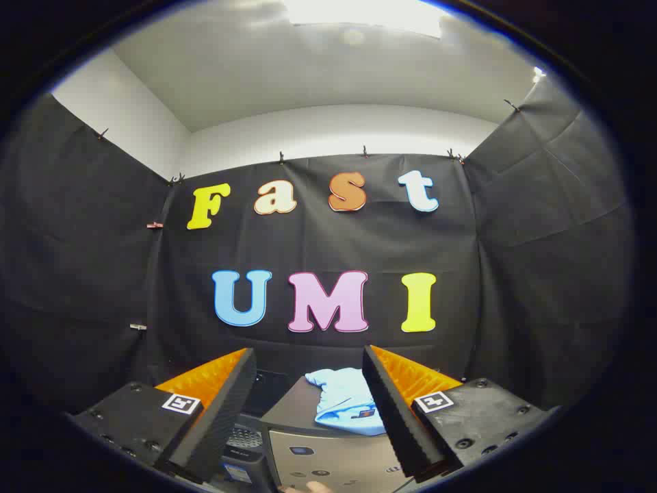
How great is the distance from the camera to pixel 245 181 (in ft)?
4.09

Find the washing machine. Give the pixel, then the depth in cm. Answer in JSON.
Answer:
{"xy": [295, 405], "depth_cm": 39.1}

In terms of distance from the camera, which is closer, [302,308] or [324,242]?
[302,308]

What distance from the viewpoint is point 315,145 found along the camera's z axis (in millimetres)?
1747

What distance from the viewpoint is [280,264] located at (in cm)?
103.2

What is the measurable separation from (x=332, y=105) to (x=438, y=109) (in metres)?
1.26

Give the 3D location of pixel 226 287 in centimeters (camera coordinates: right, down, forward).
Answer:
(-50.5, 23.3, 101.1)

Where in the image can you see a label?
[237, 473]

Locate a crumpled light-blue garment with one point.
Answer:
(348,404)

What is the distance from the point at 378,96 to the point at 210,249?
2384mm

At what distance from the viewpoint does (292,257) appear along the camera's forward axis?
40.93 inches

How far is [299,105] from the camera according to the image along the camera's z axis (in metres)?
1.97

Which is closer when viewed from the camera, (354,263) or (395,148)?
(354,263)

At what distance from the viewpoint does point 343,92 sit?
1830mm

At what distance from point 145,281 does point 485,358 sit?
186.9 cm

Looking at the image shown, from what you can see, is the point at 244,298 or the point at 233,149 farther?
the point at 233,149

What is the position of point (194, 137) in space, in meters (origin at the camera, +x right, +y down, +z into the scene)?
(-1.573, -1.553, 2.048)

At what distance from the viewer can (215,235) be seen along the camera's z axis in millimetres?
1124

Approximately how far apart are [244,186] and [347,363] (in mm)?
1212

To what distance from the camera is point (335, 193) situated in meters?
1.14
